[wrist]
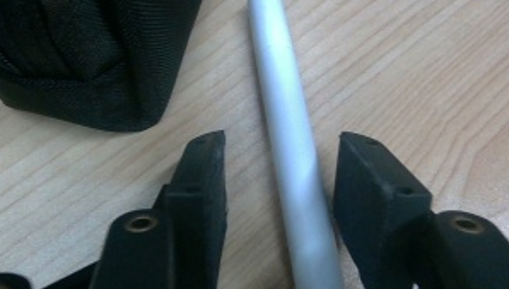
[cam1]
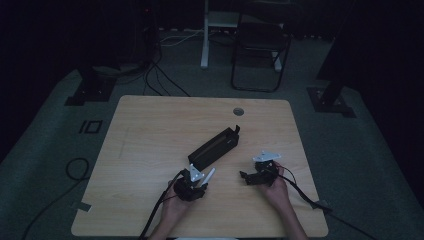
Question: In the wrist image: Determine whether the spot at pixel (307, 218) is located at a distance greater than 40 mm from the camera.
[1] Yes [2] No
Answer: [1] Yes

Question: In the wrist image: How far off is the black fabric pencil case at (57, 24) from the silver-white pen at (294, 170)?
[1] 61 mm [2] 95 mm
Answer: [1] 61 mm

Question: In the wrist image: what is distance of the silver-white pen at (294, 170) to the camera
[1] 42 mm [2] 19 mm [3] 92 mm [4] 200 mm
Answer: [3] 92 mm

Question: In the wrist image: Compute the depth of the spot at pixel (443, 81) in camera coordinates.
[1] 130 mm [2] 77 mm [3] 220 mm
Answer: [1] 130 mm

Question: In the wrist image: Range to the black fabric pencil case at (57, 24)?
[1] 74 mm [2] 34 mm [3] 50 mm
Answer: [1] 74 mm

